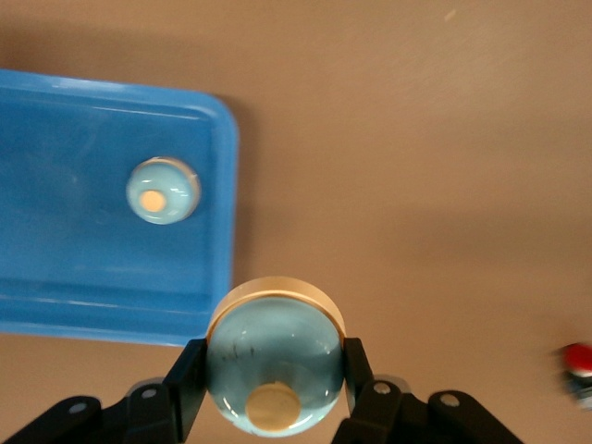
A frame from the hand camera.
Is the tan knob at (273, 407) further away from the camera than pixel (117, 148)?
No
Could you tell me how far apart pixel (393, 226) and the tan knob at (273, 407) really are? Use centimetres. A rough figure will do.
The distance is about 28 cm.
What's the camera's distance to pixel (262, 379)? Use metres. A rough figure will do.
It's 0.13 m away.
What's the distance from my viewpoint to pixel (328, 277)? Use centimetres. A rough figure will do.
39 cm from the camera.
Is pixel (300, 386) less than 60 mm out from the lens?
No
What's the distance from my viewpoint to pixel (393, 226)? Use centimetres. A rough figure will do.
37 cm.
